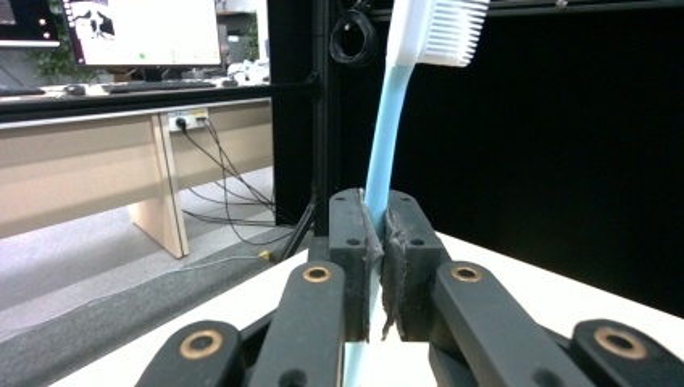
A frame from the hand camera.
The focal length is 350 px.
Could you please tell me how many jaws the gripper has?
The gripper has two jaws.

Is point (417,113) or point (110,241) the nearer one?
point (417,113)

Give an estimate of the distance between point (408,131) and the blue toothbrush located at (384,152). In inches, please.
43.5

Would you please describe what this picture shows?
A dark robotic gripper holds a toothbrush upright over a table, with a desk, a monitor and loose cables in the background.

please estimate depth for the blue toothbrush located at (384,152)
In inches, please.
3.5

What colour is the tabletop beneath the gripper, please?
The tabletop is white.

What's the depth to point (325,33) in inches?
45.8

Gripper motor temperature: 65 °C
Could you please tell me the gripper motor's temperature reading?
The gripper motor temperature reads 65 °C.

